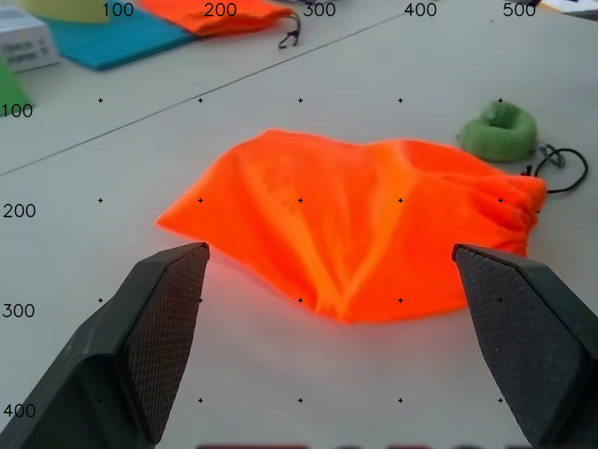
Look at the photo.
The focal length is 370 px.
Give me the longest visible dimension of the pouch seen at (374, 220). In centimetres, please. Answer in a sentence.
The real-world length of the pouch seen at (374, 220) comes to approximately 18.8 centimeters.
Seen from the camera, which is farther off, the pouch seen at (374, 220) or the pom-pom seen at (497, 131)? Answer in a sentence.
Comparing how far the pouch seen at (374, 220) and the pom-pom seen at (497, 131) are from the camera, the farther is the pom-pom.
